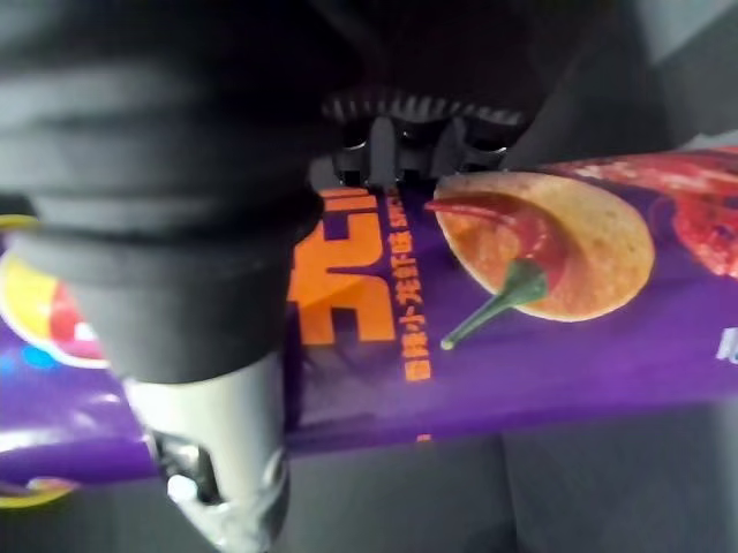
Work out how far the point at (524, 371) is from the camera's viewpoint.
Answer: Roughly 8.2 centimeters.
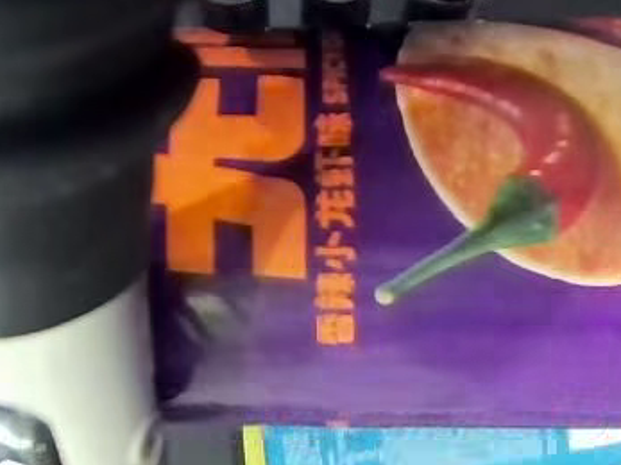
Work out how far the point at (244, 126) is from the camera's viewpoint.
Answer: Roughly 8.9 centimeters.
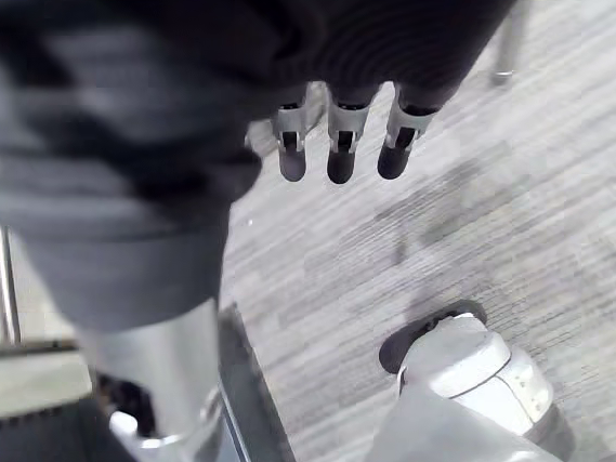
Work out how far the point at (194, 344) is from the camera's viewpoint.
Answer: Roughly 8.5 centimeters.
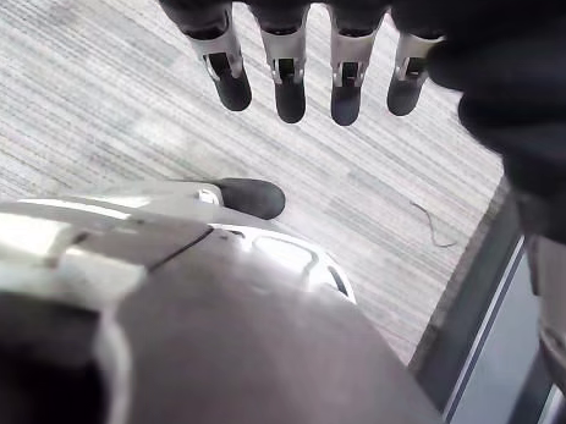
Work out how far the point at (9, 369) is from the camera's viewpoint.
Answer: Roughly 7.8 centimeters.
